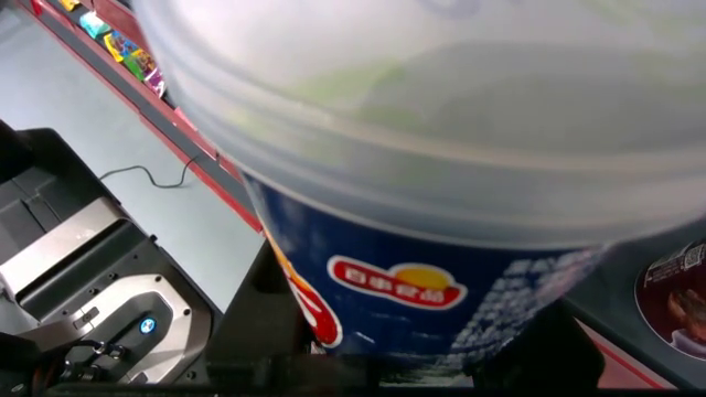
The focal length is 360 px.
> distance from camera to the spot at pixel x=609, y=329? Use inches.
It's about 9.0 inches away.
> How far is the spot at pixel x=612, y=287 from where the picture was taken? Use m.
Maybe 0.239 meters.
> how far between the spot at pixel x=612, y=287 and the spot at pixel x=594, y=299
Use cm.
I get 1.6 centimeters.
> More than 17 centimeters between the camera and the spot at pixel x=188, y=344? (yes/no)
Yes
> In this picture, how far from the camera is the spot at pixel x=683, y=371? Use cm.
Roughly 21.5 centimeters.
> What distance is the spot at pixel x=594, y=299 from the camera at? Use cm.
Maybe 23.8 centimeters.
